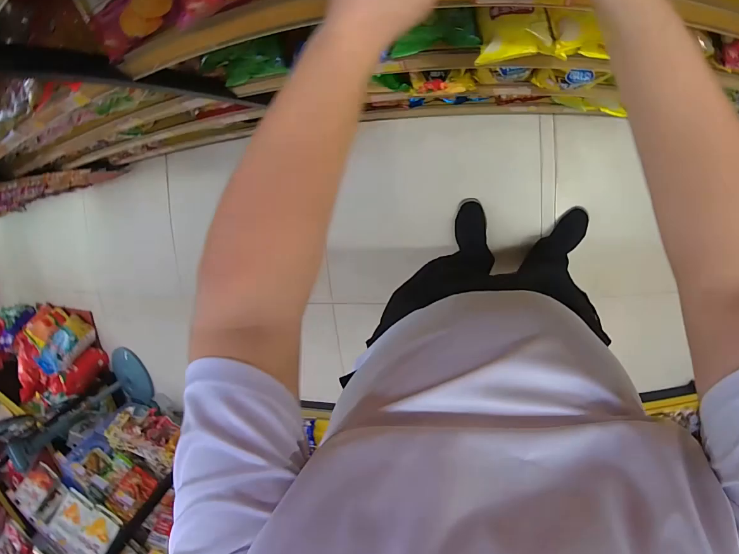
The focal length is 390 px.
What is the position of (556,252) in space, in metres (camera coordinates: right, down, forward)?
(0.606, -0.078, 1.163)

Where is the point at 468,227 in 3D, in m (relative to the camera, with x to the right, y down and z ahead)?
(0.337, -0.169, 1.297)

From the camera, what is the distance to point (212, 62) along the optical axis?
21.26 inches

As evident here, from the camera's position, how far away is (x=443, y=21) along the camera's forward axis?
1.551 ft

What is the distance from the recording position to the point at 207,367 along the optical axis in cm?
24.6

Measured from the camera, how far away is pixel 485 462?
0.710 feet

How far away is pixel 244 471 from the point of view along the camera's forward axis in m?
0.210

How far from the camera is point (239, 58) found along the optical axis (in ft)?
1.683

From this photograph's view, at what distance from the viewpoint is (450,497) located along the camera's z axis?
19.8 cm

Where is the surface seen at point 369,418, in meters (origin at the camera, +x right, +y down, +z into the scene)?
(-0.004, 0.111, 0.294)

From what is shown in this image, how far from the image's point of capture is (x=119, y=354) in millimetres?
2040

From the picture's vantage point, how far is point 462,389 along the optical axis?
0.925 ft
